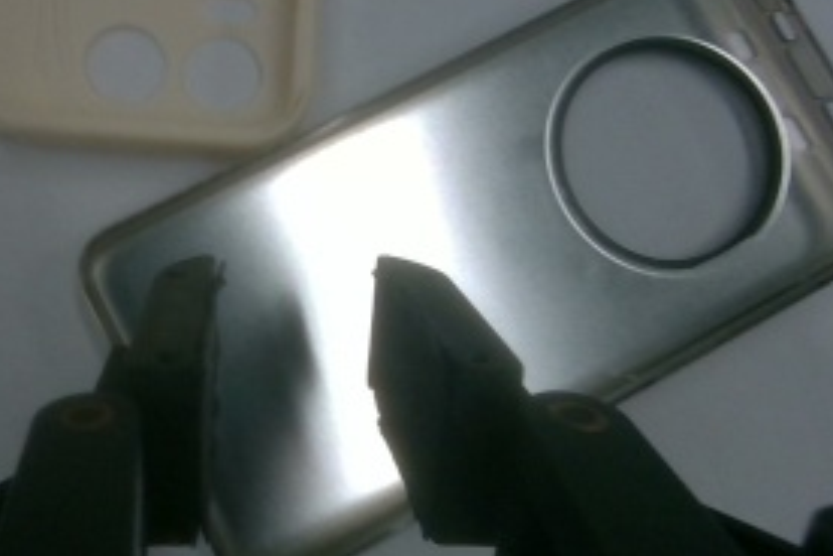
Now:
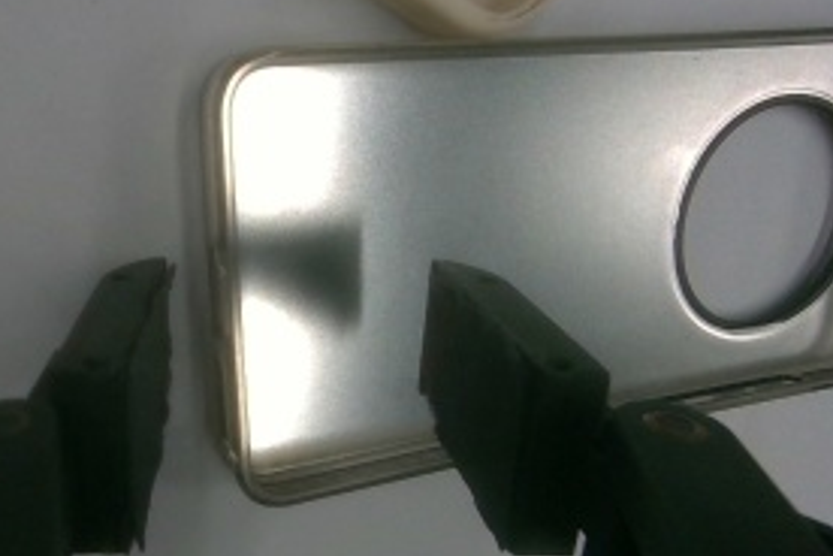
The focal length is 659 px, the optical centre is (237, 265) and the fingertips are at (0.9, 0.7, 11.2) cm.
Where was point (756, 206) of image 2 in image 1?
[648, 149]
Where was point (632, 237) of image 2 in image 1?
[530, 228]
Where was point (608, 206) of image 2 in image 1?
[491, 211]
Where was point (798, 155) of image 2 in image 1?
[664, 89]
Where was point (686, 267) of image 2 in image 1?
[606, 232]
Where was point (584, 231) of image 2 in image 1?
[480, 239]
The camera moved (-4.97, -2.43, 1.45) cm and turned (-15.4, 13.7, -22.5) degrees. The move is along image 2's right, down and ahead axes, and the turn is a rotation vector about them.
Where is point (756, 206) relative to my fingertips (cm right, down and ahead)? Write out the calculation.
Same point in image 1: (648, 149)
Lens distortion: small
With the camera's turn undone = (648, 149) rotated by (15.4, -13.7, 22.5) degrees = (516, 115)
Shift in x = 516 − 756 = -240 px
Pixels from centre = 516 − 237 = 279 px
Depth = (focal length × move right − pixels from centre × move ahead) ÷ shift = (659 × (-4.97) − 279 × 1.45) ÷ (-240) = (-3275.23 − 404.55) ÷ (-240) = -3679.78 ÷ (-240) = 15.3 cm
Right of the camera ≈ 12.2 cm
Down from the camera ≈ -1.4 cm
From the fingertips = (right, down, depth) − fingertips = (12.2, -1.4, 15.3) − (0.9, 0.7, 11.2) = (11.3, -2.1, 4.1) cm
If I closed now, would that point be between the fingertips? no
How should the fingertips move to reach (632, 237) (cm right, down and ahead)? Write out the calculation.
Same point in image 1: (530, 228)
Lens distortion: small
With the camera's turn undone = (530, 228) rotated by (15.4, -13.7, 22.5) degrees = (391, 140)
Shift in x = 391 − 632 = -241 px
Pixels from centre = 391 − 237 = 154 px
Depth = (focal length × move right − pixels from centre × move ahead) ÷ shift = (659 × (-4.97) − 154 × 1.45) ÷ (-241) = (-3275.23 − 223.3) ÷ (-241) = -3498.53 ÷ (-241) = 14.5 cm
Right of the camera = (x − centre x) × depth ÷ focal length = (632 − 237) × 14.5 ÷ 659 = 8.7 cm
Down from the camera = (y − centre y) × depth ÷ focal length = (237 − 265) × 14.5 ÷ 659 = -0.6 cm
From the fingertips = (right, down, depth) − fingertips = (8.7, -0.6, 14.5) − (0.9, 0.7, 11.2) = (7.8, -1.3, 3.3) cm
If I closed now, would that point be between the fingertips? no
